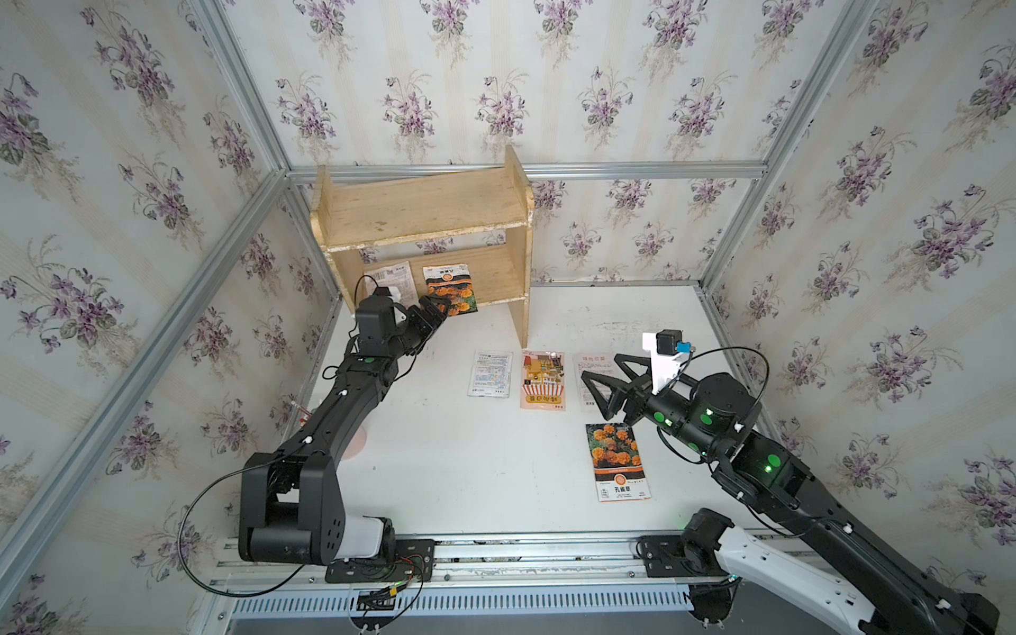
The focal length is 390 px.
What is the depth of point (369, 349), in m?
0.658
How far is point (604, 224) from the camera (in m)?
1.121
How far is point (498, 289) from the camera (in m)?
0.934
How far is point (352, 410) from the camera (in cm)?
53.1
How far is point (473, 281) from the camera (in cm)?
94.6
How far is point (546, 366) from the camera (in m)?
1.029
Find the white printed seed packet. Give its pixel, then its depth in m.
(492, 370), 1.027 m
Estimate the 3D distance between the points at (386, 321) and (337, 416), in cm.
19.6
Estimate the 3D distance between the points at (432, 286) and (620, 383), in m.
0.533
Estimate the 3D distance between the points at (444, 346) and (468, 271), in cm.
24.3
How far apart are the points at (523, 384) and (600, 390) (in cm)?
19.9
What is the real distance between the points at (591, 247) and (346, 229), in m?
0.723
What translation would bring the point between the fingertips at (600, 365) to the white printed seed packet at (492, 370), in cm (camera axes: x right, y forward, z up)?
-19.9, 38.1, -5.7
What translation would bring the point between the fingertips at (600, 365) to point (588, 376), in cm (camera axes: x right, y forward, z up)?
-3.0, -4.2, -1.2
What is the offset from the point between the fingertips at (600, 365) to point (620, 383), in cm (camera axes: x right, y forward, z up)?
0.5, -9.6, -1.5
